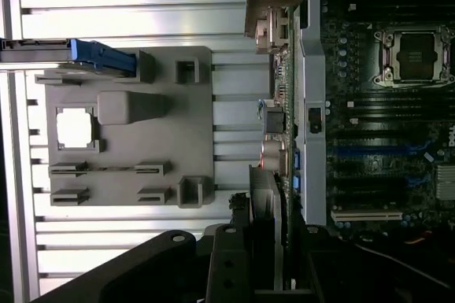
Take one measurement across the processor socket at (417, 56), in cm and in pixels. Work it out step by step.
Actual size ≈ 8.6 cm
Edges: (380, 58), (450, 56)
Apparent size = √((450 − 380)² + (58 − 56)²) = 70 px
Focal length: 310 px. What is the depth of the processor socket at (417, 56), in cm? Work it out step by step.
Depth = focal length × actual size / apparent size = 310 × 8.6 / 70 = 38.1 cm
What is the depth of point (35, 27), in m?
0.407
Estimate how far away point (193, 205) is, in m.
0.378
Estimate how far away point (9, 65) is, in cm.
25.6
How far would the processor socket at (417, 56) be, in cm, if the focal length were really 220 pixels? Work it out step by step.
Depth = focal length × actual size / apparent size = 220 × 8.6 / 70 = 27.0 cm
